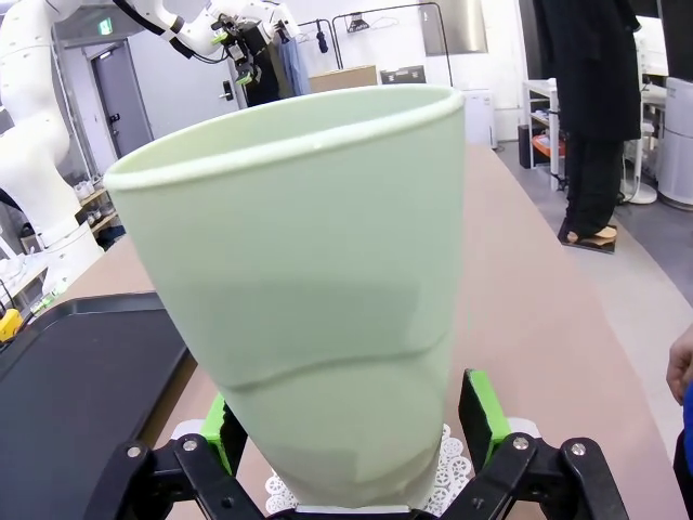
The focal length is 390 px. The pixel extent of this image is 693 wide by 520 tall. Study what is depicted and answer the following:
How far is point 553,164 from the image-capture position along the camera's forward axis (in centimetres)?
236.3

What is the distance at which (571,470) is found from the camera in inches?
2.97

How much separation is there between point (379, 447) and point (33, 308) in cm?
80.0

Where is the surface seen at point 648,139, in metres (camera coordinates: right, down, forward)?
(2.215, -1.000, 2.203)

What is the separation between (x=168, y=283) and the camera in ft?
0.214

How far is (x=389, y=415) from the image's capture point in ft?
0.280

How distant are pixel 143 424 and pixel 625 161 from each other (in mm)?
3060

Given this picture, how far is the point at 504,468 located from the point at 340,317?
5.4 cm

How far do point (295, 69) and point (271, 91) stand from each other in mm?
319

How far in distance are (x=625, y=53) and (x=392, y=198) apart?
1901 millimetres

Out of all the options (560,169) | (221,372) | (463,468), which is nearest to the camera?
(221,372)

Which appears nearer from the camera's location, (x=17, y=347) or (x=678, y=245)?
(x=17, y=347)

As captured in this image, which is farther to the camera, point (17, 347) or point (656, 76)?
point (656, 76)

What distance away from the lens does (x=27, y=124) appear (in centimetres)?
48.6

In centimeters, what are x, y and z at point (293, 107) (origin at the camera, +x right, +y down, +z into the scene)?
(-1.8, -5.4, 11.9)

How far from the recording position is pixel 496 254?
0.313 meters

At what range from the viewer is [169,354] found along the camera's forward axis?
0.268 m

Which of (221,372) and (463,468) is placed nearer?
(221,372)

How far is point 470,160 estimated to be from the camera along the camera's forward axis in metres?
0.540

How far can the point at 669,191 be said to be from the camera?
1932 mm

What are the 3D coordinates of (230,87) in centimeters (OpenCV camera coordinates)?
(-119.5, -185.9, 350.1)

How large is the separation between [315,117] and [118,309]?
32.4 cm

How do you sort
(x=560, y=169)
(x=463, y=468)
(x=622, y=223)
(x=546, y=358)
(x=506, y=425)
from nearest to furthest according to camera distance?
(x=506, y=425)
(x=463, y=468)
(x=546, y=358)
(x=622, y=223)
(x=560, y=169)
